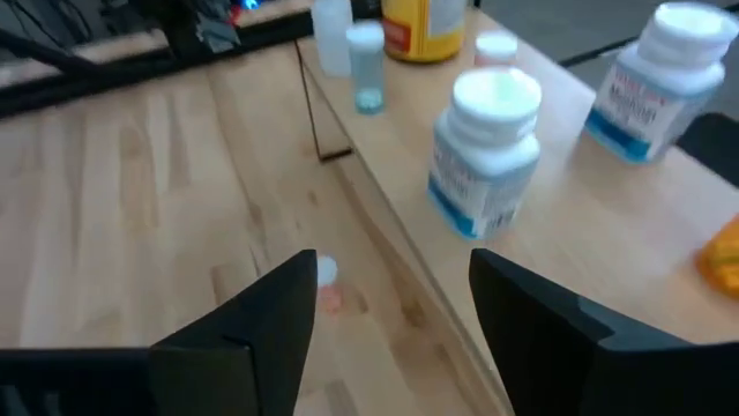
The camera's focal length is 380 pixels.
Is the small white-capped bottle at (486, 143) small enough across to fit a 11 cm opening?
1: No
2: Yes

2

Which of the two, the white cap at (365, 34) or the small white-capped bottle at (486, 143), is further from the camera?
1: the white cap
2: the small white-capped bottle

1

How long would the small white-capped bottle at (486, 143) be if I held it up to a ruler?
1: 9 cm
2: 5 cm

1

